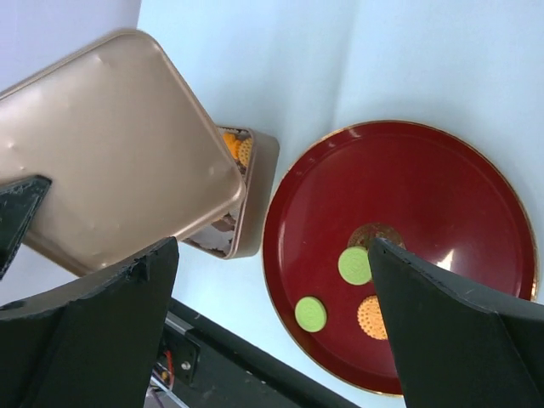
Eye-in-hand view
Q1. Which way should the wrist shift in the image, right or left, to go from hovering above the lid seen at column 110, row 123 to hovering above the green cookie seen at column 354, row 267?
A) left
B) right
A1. B)

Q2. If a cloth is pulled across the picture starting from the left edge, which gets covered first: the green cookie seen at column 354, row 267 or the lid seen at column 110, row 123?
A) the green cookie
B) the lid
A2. B)

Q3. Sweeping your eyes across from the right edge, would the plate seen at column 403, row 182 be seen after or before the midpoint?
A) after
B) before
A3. B)

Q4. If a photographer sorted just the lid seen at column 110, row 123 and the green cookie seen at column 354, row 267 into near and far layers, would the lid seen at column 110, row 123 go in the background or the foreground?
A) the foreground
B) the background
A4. A)

